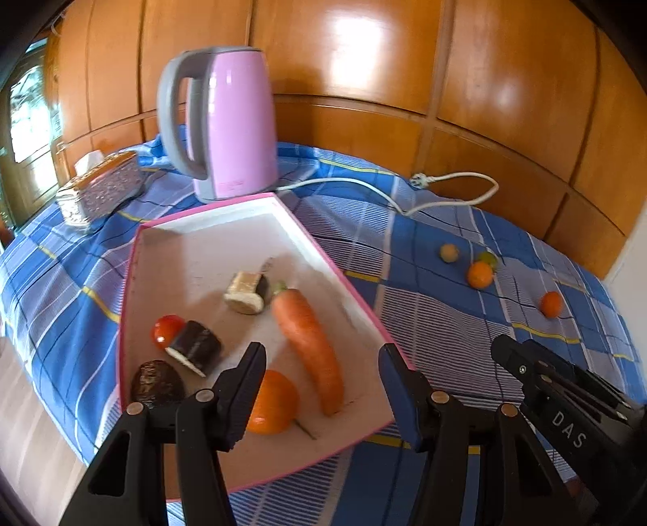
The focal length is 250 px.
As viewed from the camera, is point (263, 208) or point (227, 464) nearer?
point (227, 464)

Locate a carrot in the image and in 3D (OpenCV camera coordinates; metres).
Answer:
[311, 347], at (-0.006, 0.044, 0.164)

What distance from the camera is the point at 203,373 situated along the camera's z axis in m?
0.142

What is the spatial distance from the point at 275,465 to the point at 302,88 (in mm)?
568

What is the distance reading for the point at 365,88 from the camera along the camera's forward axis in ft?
1.189

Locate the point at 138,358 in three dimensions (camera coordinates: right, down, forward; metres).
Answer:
(-0.146, 0.061, 0.153)

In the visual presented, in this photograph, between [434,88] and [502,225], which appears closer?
[434,88]

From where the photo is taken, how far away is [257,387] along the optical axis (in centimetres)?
9.7

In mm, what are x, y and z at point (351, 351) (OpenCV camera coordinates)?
(24, 54, 188)

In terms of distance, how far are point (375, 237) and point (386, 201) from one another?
0.415 ft

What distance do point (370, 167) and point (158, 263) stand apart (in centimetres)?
41.7

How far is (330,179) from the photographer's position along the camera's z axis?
41.7 cm

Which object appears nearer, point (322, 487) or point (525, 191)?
point (322, 487)

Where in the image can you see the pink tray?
(356, 291)

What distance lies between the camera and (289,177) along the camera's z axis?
43.0 cm

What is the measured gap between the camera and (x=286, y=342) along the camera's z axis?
18.9 centimetres

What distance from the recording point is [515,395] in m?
0.163

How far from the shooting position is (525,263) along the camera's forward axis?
12.83 inches

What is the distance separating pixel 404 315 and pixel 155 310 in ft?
0.778
